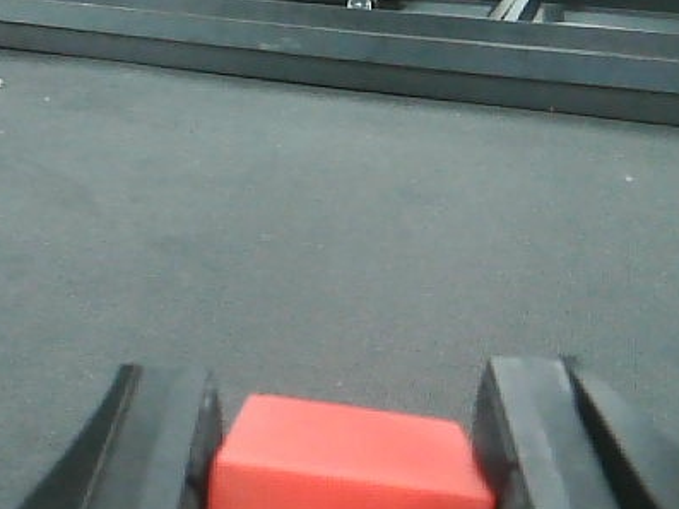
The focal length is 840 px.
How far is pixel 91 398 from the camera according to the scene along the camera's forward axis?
1.816ft

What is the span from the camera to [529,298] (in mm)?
663

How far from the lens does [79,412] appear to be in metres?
0.541

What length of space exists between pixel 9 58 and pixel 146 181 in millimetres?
492

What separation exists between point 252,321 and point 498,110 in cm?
52.1

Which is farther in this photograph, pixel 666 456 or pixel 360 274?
pixel 360 274

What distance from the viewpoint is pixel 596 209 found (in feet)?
2.612

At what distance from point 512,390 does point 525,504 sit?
1.9 centimetres

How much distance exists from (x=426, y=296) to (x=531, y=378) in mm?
558

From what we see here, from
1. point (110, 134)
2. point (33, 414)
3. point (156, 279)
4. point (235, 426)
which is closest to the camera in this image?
point (235, 426)

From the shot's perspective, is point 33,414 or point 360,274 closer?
point 33,414

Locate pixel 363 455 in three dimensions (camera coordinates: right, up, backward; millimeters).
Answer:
(3, -24, -102)

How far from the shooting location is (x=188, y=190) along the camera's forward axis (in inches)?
32.54

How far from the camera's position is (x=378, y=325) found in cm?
63.0

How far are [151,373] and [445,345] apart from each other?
0.509 m

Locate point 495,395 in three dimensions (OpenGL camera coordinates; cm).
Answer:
(1.9, -1.7, -10.6)

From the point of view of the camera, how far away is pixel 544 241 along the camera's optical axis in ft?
2.431

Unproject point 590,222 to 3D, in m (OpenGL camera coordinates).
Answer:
(0.229, 0.029, -0.773)

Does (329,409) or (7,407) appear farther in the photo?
(7,407)

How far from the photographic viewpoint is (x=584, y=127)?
3.199ft

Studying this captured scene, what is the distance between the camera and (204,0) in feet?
4.479

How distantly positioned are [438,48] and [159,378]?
96.2 centimetres

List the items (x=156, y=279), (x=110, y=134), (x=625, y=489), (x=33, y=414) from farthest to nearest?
(x=110, y=134), (x=156, y=279), (x=33, y=414), (x=625, y=489)
